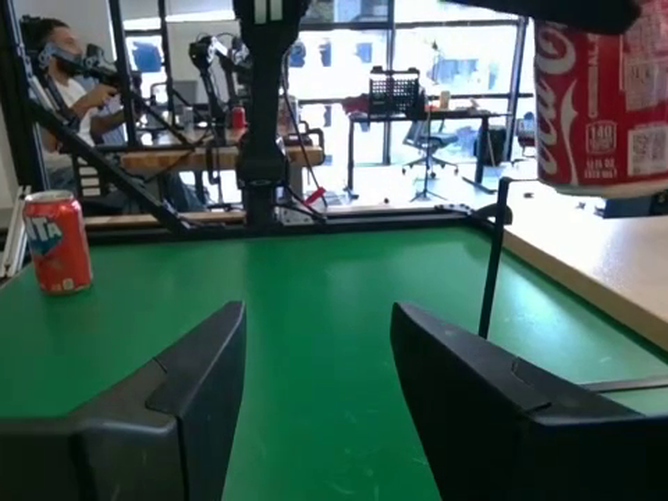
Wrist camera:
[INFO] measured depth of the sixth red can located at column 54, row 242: 0.553 m.
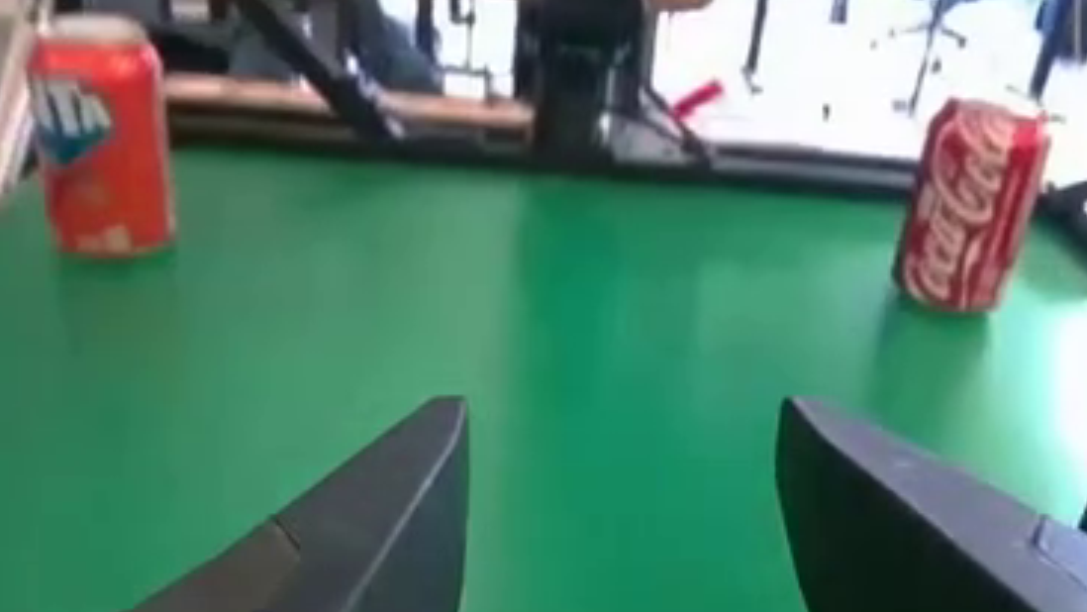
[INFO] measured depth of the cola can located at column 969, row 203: 0.529 m.
